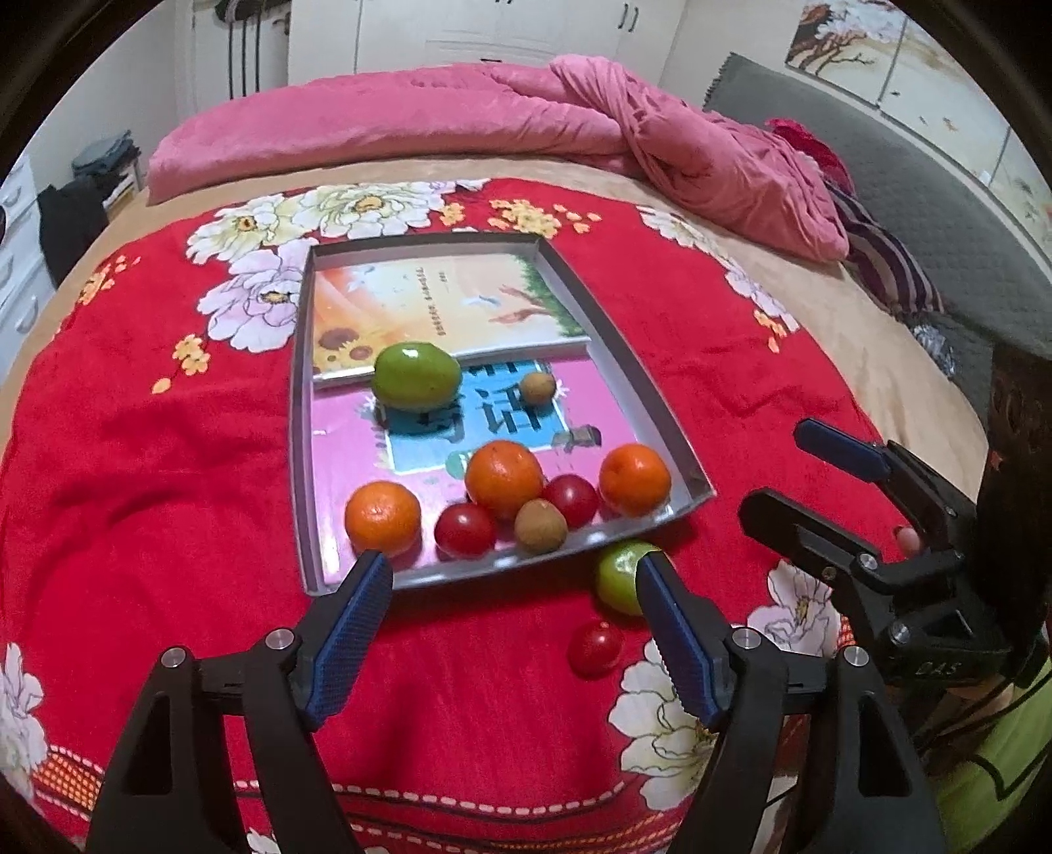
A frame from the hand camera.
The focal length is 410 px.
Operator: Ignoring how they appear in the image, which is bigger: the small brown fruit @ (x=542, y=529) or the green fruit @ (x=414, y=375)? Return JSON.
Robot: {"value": "green fruit"}
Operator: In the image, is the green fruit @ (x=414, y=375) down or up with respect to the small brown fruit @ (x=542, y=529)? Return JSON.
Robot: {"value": "up"}
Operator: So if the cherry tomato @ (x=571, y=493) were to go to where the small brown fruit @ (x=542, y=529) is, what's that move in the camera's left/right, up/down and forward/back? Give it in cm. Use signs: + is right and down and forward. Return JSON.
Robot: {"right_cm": -1.6, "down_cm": 1.4, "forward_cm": -2.1}
